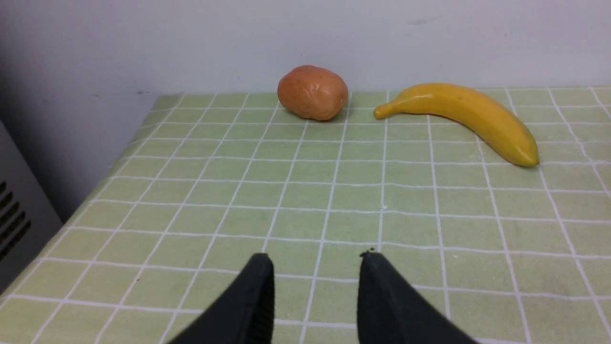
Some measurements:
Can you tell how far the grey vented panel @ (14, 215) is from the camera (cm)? 56.7
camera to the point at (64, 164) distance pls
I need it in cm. 75.0
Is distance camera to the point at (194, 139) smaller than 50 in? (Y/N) Y.
